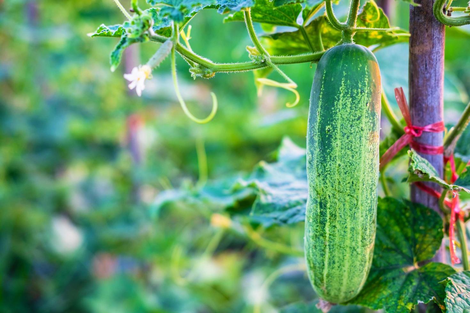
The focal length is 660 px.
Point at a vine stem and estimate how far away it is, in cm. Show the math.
Pixel: (239, 65)
Edge pixels: (150, 38), (317, 61)
Span in the image = √((317 − 150)² + (61 − 38)²) = 169 px
Actual span ≈ 11.2 cm
Distance = focal length × actual span ÷ span in the image = 660 × 11.2 ÷ 169 = 43.7 cm
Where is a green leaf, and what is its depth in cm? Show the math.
Pixel: (280, 187)
Edge pixels: (270, 225), (291, 141)
Span in the image = √((291 − 270)² + (225 − 141)²) = 87 px
Actual span ≈ 7.6 cm
Distance = focal length × actual span ÷ span in the image = 660 × 7.6 ÷ 87 = 57.7 cm
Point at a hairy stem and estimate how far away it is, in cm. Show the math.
Pixel: (253, 33)
Edge pixels: (244, 11), (264, 56)
Span in the image = √((264 − 244)² + (56 − 11)²) = 49 px
Actual span ≈ 3.3 cm
Distance = focal length × actual span ÷ span in the image = 660 × 3.3 ÷ 49 = 44.4 cm
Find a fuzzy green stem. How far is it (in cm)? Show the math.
Pixel: (177, 87)
Edge pixels: (173, 24), (203, 123)
Span in the image = √((203 − 173)² + (123 − 24)²) = 103 px
Actual span ≈ 7.1 cm
Distance = focal length × actual span ÷ span in the image = 660 × 7.1 ÷ 103 = 45.5 cm
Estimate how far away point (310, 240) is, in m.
0.469
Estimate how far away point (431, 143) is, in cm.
50.3
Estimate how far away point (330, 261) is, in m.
0.460
